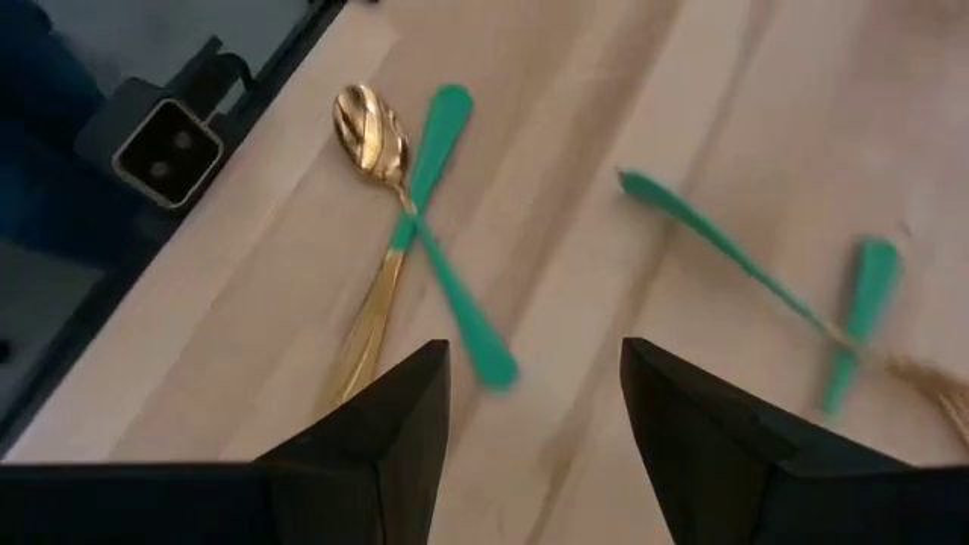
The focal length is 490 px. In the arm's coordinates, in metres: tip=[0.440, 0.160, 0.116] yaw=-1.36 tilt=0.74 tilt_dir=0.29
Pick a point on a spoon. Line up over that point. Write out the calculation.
Spoon: pixel (371, 133)
Going straight down, the gripper lands at: (529, 413)
Offset right in the image ≈ -0.075 m
Offset up in the image ≈ 0.133 m
Image right, in the arm's axes = (cos(yaw), sin(yaw)) = (cos(-1.36), sin(-1.36)) = (0.209, -0.978)
Image up, in the arm's axes = (-sin(yaw), cos(yaw)) = (0.978, 0.209)
Move = offset right · image right + offset up · image up = -0.075 · (0.209, -0.978) + 0.133 · (0.978, 0.209) = (0.114, 0.101) m
Goal = tip + move = (0.440, 0.160) + (0.114, 0.101) = (0.554, 0.261) m
Length of the move = √(0.114² + 0.101²) = 0.152 m
Lined up before moving (within 0.02 m)? 0.152 ≥ 0.02, so no
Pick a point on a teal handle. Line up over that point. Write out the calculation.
Teal handle: pixel (451, 103)
Going straight down, the gripper lands at: (529, 413)
Offset right in the image ≈ -0.037 m
Offset up in the image ≈ 0.160 m
Image right, in the arm's axes = (cos(yaw), sin(yaw)) = (cos(-1.36), sin(-1.36)) = (0.209, -0.978)
Image up, in the arm's axes = (-sin(yaw), cos(yaw)) = (0.978, 0.209)
Move = offset right · image right + offset up · image up = -0.037 · (0.209, -0.978) + 0.160 · (0.978, 0.209) = (0.149, 0.070) m
Goal = tip + move = (0.440, 0.160) + (0.149, 0.070) = (0.589, 0.230) m
Length of the move = √(0.149² + 0.070²) = 0.165 m
Lined up before moving (within 0.02 m)? 0.165 ≥ 0.02, so no
